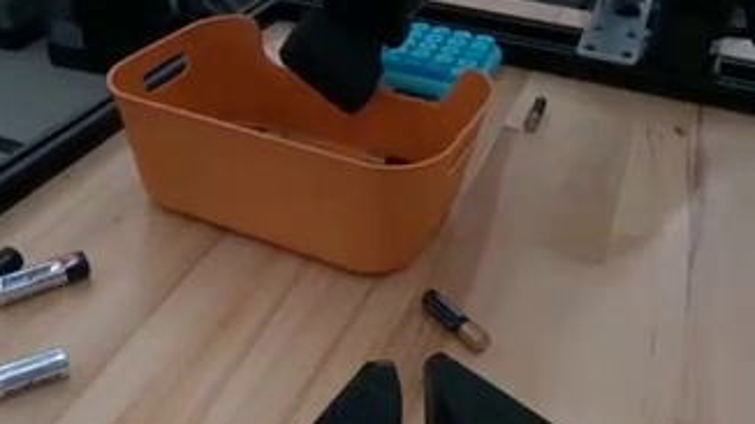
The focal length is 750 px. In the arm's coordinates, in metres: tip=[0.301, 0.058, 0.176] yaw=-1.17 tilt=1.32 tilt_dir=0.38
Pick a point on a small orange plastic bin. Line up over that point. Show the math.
Small orange plastic bin: at (260, 163)
Going straight down, the gripper lands: below the picture
Offset right in the picture ≈ -0.042 m
Offset up in the picture ≈ 0.271 m
Picture right, in the arm's axes = (cos(yaw), sin(yaw)) = (cos(-1.17), sin(-1.17)) = (0.390, -0.921)
Picture up, in the arm's axes = (-sin(yaw), cos(yaw)) = (0.921, 0.390)
Move = offset right · picture right + offset up · picture up = -0.042 · (0.390, -0.921) + 0.271 · (0.921, 0.390) = (0.233, 0.144) m
New position = tip + move = (0.301, 0.058) + (0.233, 0.144) = (0.534, 0.202) m
Distance to move = √(0.233² + 0.144²) = 0.274 m
Lined up before the move (within 0.02 m)? 0.274 ≥ 0.02, so no
